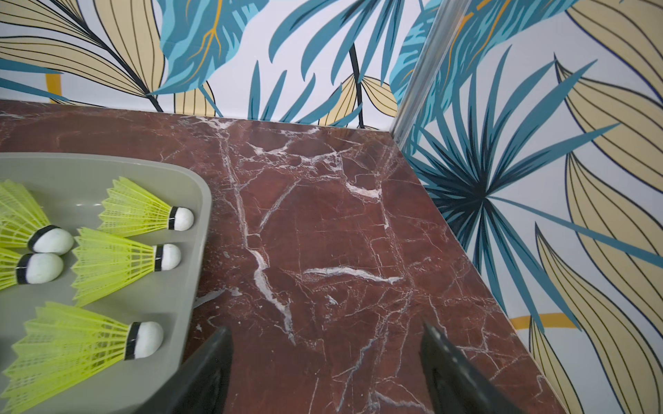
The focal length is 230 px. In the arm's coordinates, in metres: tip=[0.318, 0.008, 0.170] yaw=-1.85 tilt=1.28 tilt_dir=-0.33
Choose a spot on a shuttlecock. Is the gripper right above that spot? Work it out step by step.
Shuttlecock: at (74, 341)
Where the gripper would land: (292, 405)
Error right in the picture ≈ -0.162 m
Error up in the picture ≈ 0.021 m
Picture right, in the arm's axes = (cos(yaw), sin(yaw)) = (cos(-1.85), sin(-1.85)) = (-0.276, -0.961)
Picture up, in the arm's axes = (-sin(yaw), cos(yaw)) = (0.961, -0.276)
Move = error right × picture right + error up × picture up = -0.162 × (-0.276, -0.961) + 0.021 × (0.961, -0.276) = (0.065, 0.150) m
New position = tip + move = (0.318, 0.008) + (0.065, 0.150) = (0.383, 0.158) m
Length of the move = √(0.065² + 0.150²) = 0.163 m
Lined up (within 0.02 m)? 0.163 ≥ 0.02, so no
